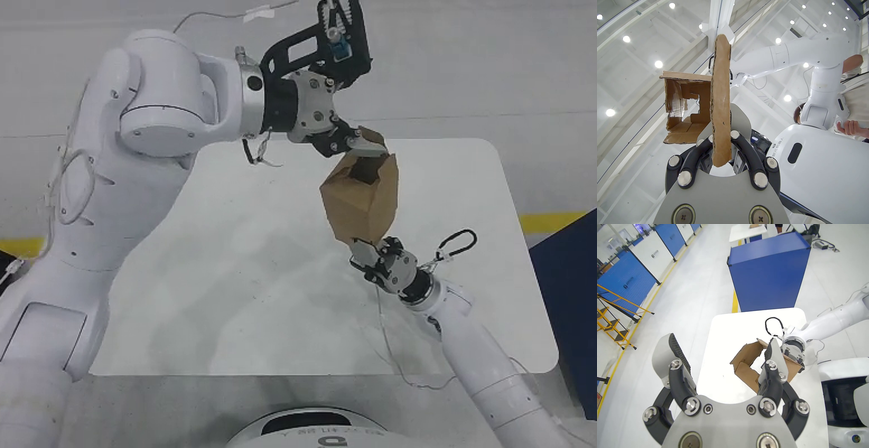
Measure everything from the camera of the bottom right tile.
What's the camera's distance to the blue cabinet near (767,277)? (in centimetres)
88.1

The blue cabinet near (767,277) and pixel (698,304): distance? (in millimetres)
1484

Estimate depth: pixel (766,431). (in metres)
0.051

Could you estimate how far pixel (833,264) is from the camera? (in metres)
1.526

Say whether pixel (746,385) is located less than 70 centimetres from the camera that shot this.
yes

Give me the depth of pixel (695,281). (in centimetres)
247.2

